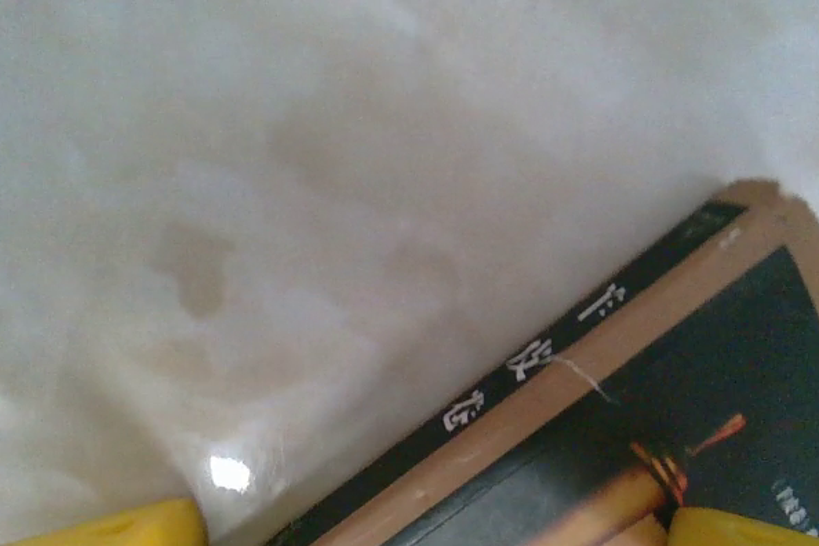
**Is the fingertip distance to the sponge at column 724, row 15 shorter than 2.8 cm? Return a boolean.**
I don't see any sponge in this image.

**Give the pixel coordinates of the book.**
column 661, row 457

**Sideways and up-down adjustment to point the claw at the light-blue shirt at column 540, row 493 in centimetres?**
This photo doesn't show any light-blue shirt.

